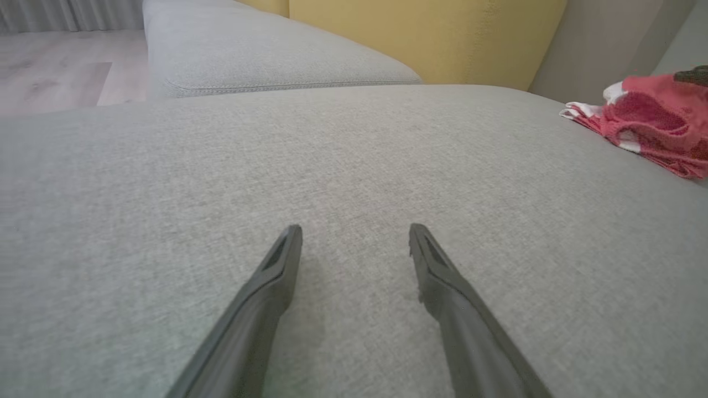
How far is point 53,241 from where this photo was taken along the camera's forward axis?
10.0 cm

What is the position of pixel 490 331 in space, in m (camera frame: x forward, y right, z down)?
(0.062, 0.031, 0.028)

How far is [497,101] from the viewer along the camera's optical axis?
334 millimetres

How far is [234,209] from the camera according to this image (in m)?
0.124

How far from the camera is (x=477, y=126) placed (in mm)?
238

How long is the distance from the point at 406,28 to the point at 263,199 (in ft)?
2.461

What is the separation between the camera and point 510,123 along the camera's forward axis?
0.264m

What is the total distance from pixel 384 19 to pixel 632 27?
57.6 centimetres

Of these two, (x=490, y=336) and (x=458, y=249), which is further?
(x=458, y=249)

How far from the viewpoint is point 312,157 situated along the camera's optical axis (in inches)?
6.52

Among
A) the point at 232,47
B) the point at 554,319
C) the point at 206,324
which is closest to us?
the point at 206,324

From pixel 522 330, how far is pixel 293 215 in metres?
0.103

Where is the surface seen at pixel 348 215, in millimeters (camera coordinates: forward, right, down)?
(129, -3, 2)

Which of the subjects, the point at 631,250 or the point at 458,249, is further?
the point at 631,250

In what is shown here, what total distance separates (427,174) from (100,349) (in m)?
0.161

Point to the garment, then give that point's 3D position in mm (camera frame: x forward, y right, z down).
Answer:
[647,119], at (265, 304, -96)

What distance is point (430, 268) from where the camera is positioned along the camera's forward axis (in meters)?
0.082

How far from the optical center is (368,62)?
56.9 centimetres
